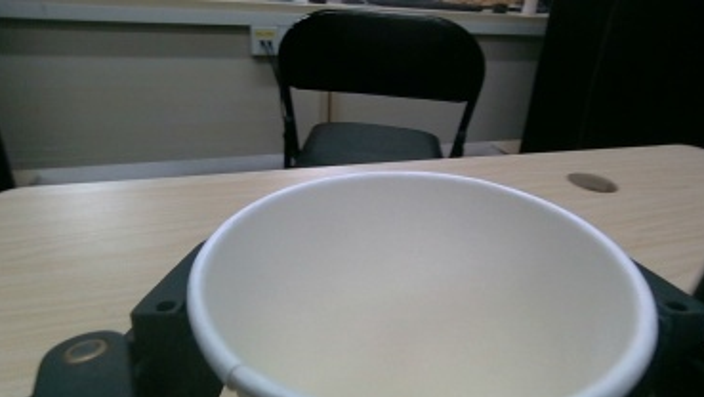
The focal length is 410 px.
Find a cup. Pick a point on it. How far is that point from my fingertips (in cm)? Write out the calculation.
Where the fingertips would meet: at (393, 252), depth ≈ 11.2 cm
Cup: at (416, 315), depth ≈ 11.8 cm
Forward = object depth − fingertip depth = 11.8 − 11.2 = 0.6 cm
Right of the fingertips ≈ 0.7 cm
Down from the fingertips ≈ 1.8 cm
Distance = √(forward² + right² + down²) = √(0.6² + 0.7² + 1.8²) = 2.0 cm
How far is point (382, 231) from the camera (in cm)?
11.5
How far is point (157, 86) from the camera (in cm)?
127.5
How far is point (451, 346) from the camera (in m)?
0.114
